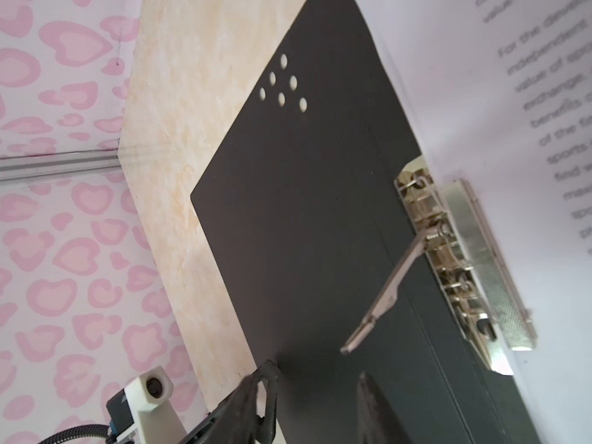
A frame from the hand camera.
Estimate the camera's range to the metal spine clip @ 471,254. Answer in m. 0.13 m
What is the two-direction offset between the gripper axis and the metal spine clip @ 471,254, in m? right: 0.08 m, up: 0.02 m
